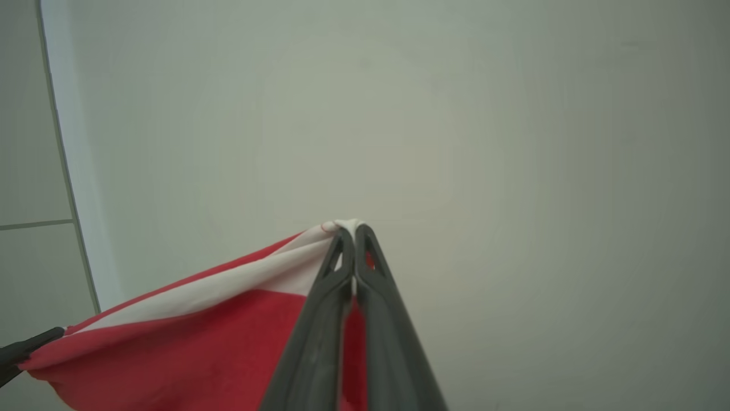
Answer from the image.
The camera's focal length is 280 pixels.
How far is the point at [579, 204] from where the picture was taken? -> The point at [579, 204] is at a depth of 16.3 in.
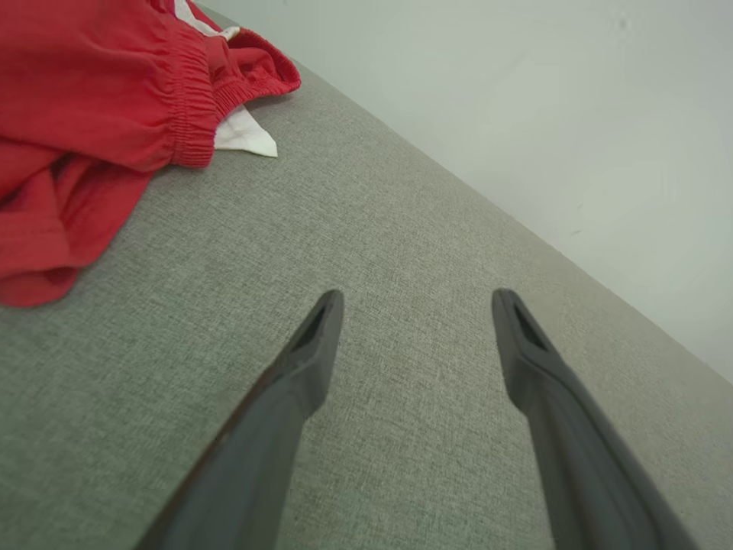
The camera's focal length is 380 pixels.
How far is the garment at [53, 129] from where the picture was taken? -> The garment at [53, 129] is at a depth of 5.5 in.
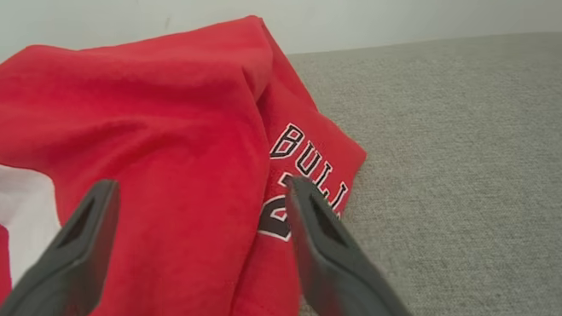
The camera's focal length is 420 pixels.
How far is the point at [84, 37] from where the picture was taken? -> The point at [84, 37] is at a depth of 19.8 in.
